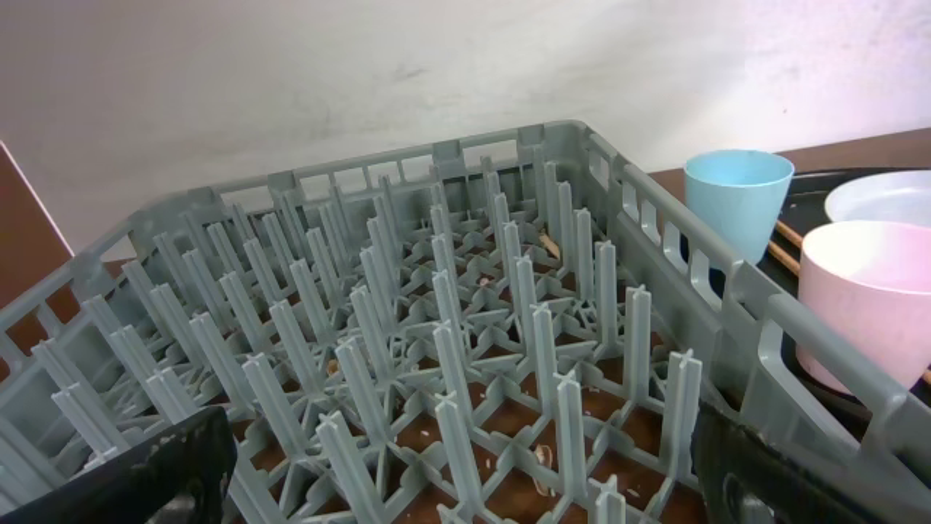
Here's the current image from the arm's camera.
Which answer, right or left, is the mistaken side of the gripper where the pinkish cup at (841, 246) sits in the camera view? -> left
Would turning the camera left reduce the error in centring the blue cup at (716, 197)? -> no
